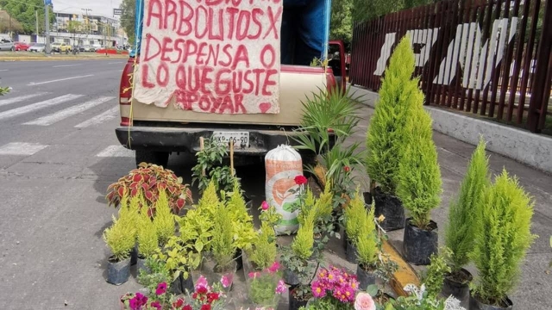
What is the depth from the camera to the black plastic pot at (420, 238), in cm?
351.6
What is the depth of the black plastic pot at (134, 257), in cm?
344.5
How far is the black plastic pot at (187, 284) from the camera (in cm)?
309.2
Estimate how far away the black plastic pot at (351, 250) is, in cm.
368.2
